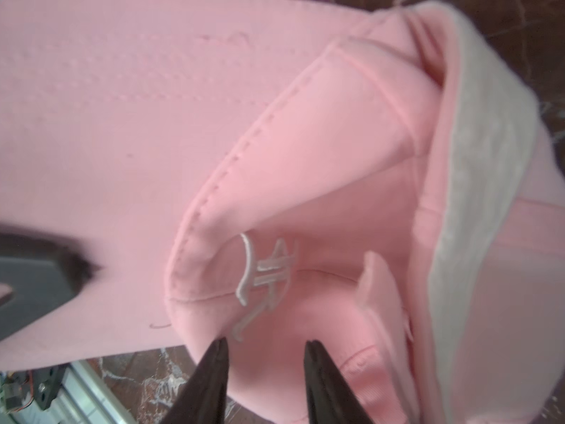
the spot at (37, 281) observed depth: 6 centimetres
the spot at (79, 219) ↔ the spot at (474, 102) distance: 11 centimetres
camera-to-spot at (330, 18) distance: 6 centimetres
the spot at (474, 102) z distance from camera: 7 centimetres
sensor-to-spot at (408, 53) distance: 7 centimetres
the spot at (28, 201) distance to camera: 6 centimetres
distance from camera to the spot at (171, 62): 6 centimetres
